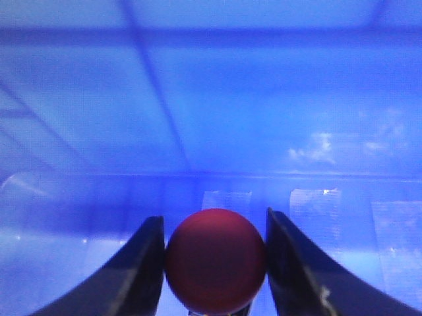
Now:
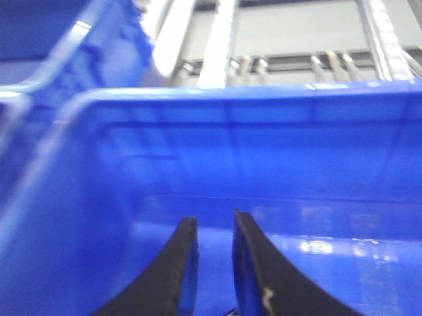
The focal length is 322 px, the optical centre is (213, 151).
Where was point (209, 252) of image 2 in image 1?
hidden
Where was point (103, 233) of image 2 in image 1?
out of view
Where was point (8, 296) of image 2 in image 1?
out of view
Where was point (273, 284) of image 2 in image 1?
on the gripper
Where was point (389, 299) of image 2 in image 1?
out of view
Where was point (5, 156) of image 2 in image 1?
out of view
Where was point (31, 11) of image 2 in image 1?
out of view
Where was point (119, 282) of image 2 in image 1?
out of view
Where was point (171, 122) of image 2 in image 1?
out of view
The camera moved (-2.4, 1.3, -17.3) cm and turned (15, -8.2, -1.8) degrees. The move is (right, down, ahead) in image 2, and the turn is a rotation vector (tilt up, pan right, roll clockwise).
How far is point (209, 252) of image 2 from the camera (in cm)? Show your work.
Same point in image 1: hidden, so can't triangulate
Depth by eye ≈ 33.4 cm
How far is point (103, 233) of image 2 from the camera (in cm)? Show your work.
Same point in image 1: out of view, so can't triangulate
Depth by eye ≈ 31.3 cm
